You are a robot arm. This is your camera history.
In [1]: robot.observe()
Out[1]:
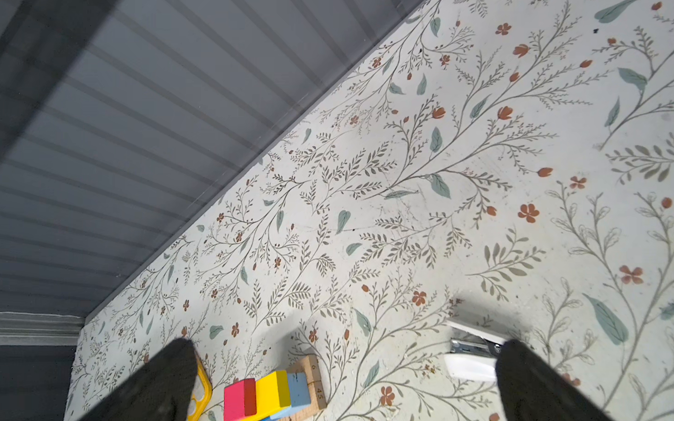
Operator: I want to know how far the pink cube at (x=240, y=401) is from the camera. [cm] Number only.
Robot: 31.9
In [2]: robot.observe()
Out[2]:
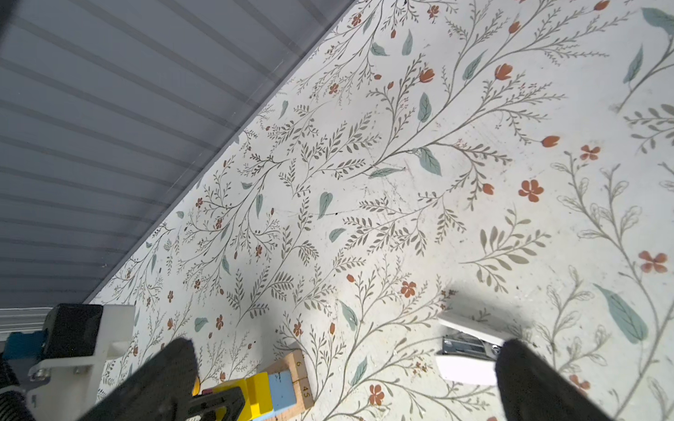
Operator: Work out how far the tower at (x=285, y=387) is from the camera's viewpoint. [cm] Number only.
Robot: 31.8
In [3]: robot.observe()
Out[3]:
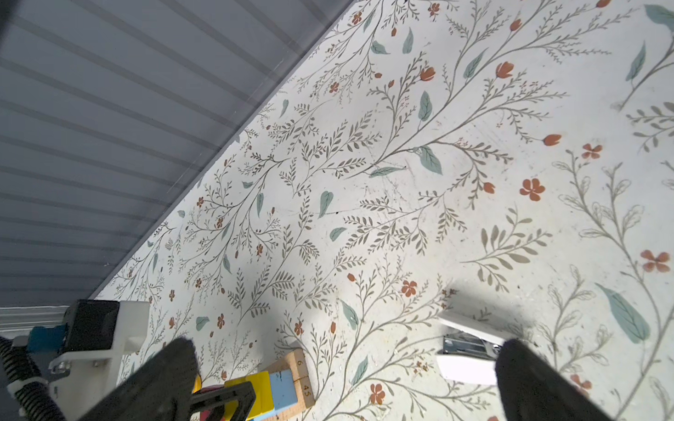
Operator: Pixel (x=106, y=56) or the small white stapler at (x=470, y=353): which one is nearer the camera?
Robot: small white stapler at (x=470, y=353)
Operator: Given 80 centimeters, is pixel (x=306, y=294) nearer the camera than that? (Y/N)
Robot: Y
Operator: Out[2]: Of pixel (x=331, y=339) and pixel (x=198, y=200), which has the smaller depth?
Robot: pixel (x=331, y=339)
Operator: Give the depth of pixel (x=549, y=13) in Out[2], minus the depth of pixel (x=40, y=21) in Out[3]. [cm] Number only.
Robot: -8.2
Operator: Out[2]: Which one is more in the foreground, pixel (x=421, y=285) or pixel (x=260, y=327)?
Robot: pixel (x=421, y=285)
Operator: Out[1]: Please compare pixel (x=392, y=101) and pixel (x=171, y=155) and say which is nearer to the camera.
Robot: pixel (x=392, y=101)
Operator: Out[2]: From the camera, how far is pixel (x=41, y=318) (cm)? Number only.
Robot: 75.4
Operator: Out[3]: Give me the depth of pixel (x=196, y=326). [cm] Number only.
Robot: 46.9
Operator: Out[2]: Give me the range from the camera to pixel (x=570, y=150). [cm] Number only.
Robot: 22.6
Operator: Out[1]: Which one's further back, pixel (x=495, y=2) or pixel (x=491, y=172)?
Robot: pixel (x=495, y=2)
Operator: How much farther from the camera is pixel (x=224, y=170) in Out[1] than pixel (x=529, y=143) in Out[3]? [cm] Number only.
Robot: 36.0
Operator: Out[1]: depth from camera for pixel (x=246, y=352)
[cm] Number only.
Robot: 43.5
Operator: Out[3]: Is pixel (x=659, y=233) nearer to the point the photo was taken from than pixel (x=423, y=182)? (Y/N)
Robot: Y
